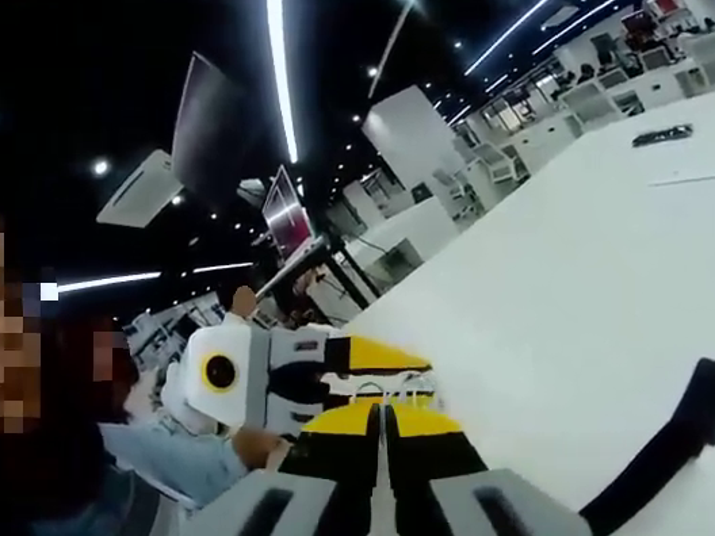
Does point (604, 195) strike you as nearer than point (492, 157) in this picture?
Yes

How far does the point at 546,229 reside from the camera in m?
0.41

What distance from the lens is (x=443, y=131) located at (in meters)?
4.42

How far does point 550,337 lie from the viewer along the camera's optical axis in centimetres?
22.0

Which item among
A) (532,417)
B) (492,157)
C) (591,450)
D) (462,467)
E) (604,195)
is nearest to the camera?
(462,467)

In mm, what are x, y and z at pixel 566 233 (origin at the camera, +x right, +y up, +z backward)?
(320, 58, -354)

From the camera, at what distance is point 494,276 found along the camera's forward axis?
40.9cm

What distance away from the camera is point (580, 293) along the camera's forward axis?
23.4cm

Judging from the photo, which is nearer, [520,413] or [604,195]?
[520,413]

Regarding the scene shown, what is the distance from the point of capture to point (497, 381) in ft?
0.74

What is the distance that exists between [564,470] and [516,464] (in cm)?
3.8

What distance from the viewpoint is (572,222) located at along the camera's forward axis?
14.43 inches

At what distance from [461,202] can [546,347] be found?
461.9 cm

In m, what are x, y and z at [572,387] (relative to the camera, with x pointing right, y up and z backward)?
(0.161, -0.090, -0.157)

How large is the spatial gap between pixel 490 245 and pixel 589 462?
483 mm

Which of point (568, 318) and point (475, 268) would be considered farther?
point (475, 268)

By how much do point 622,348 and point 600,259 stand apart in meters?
0.15

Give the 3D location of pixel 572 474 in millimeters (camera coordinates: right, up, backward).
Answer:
(126, -123, -100)

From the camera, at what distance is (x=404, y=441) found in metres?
0.08

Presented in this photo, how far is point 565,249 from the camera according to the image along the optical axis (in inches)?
12.71

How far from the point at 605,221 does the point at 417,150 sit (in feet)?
15.23

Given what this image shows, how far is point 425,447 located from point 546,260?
0.36m

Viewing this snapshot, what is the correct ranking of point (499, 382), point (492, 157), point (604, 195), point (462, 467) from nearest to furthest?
1. point (462, 467)
2. point (499, 382)
3. point (604, 195)
4. point (492, 157)
